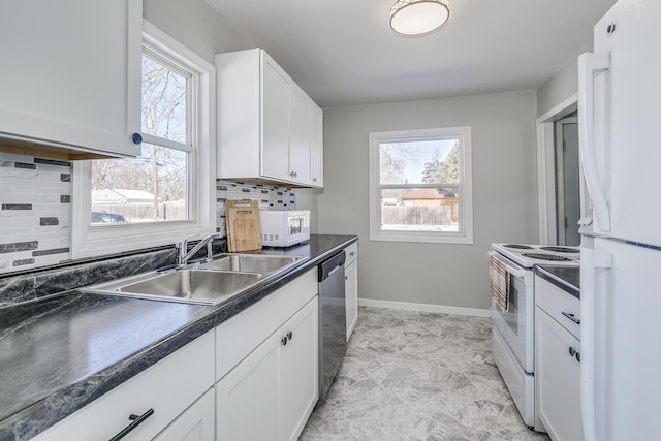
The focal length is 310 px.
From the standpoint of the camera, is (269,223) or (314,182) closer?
(269,223)

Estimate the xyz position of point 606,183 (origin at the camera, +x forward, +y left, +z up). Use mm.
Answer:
(778, -696, 94)

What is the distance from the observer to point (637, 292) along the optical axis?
66 centimetres

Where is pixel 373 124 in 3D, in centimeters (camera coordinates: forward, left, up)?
(368, -51, 114)

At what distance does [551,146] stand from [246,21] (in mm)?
2967

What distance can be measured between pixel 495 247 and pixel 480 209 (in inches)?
47.3

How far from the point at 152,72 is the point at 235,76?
46 centimetres

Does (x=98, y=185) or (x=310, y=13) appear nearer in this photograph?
(x=98, y=185)

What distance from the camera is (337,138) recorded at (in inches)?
150

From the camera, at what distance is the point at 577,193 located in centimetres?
290

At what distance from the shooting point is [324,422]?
175cm

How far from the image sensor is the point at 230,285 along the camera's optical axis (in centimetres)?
140

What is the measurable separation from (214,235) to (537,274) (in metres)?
1.69

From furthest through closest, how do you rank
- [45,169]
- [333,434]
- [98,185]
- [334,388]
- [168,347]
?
1. [334,388]
2. [333,434]
3. [98,185]
4. [45,169]
5. [168,347]

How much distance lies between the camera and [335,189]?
3.83 m

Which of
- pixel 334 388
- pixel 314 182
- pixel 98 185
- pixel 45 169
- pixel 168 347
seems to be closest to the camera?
pixel 168 347

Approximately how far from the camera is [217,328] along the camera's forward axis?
89 cm

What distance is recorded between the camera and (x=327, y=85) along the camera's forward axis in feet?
10.2

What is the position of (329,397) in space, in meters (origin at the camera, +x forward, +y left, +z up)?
(1.97, 0.00, -1.13)

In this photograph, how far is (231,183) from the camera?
2162 mm

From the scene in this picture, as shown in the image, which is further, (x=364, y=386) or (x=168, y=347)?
(x=364, y=386)

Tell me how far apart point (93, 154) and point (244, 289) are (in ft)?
2.28

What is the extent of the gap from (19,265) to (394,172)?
3295mm
